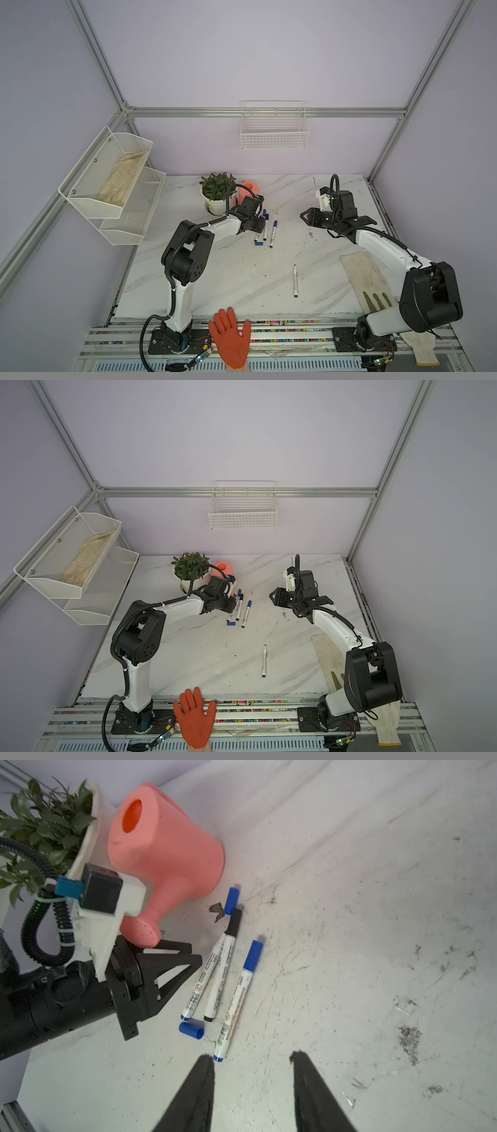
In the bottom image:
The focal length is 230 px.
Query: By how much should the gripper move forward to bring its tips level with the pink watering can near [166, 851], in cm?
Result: 21.6 cm
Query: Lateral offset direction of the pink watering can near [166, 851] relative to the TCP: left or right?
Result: left
